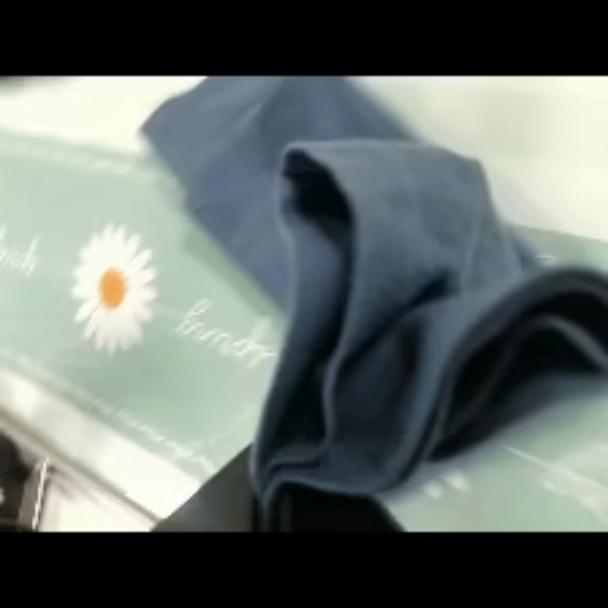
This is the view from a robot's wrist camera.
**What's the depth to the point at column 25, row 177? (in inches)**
Approximately 27.0in.

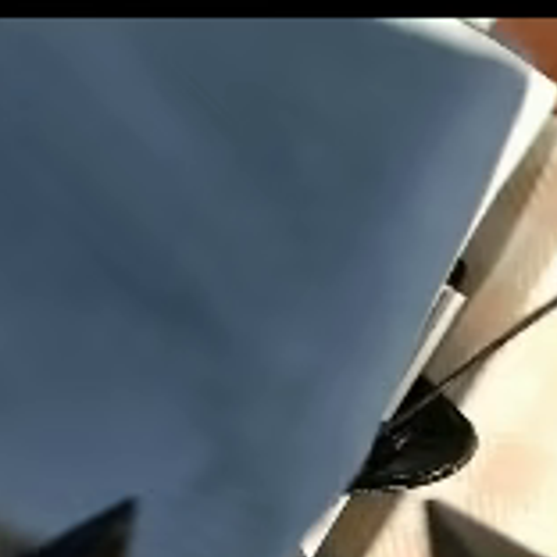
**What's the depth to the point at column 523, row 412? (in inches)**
Approximately 18.4in.

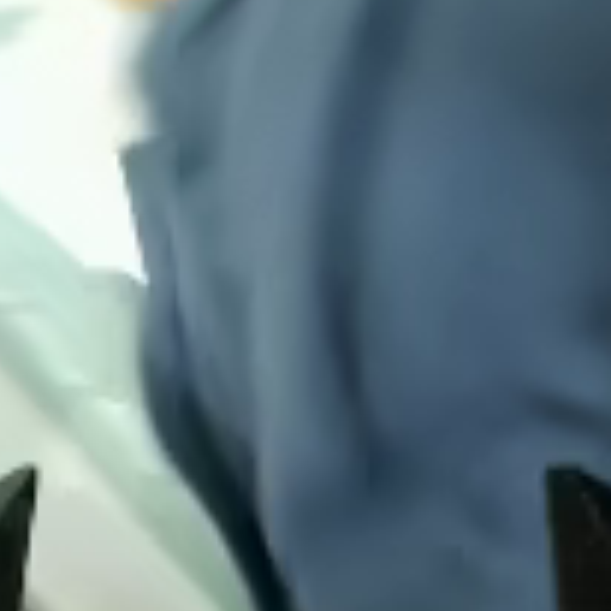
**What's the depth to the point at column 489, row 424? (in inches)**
Approximately 11.3in.

